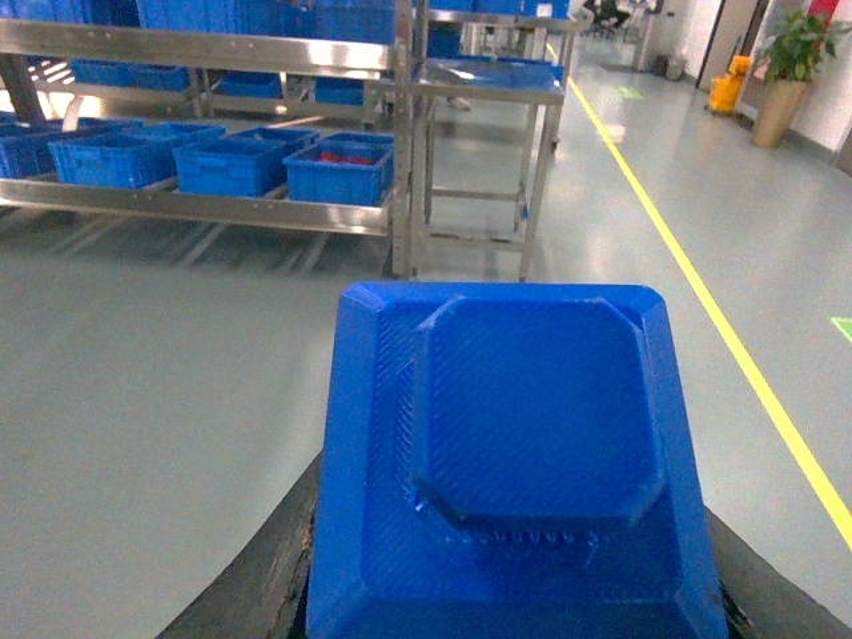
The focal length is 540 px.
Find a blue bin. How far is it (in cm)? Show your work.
Position in the image: (341, 173)
Edge pixels: (286, 169), (392, 175)
Apparent size = √((392 − 286)² + (175 − 169)²) = 106 px
Physical size ≈ 41.9 cm
Depth = focal length × physical size / apparent size = 540 × 41.9 / 106 = 213.5 cm
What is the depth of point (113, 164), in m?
1.982
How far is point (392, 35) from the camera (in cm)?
206.4
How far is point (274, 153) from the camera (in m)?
2.155
